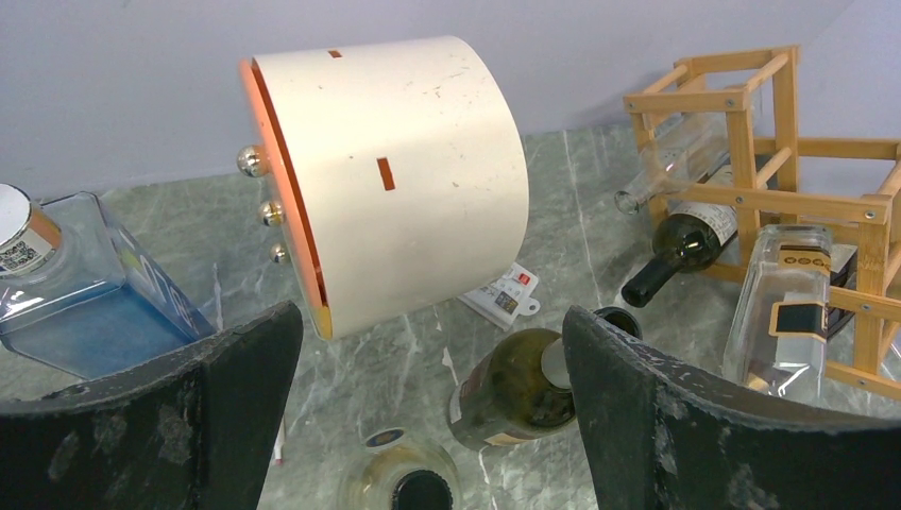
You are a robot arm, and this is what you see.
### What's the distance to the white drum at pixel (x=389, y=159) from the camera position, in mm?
I'd estimate 305 mm.

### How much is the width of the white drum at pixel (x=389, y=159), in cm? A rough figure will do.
Roughly 22 cm.

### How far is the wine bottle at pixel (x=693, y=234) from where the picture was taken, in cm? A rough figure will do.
I'd estimate 51 cm.

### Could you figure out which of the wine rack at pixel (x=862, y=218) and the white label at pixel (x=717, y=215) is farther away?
It would be the white label.

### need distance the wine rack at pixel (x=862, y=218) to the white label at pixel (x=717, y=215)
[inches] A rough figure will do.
My estimate is 5 in.

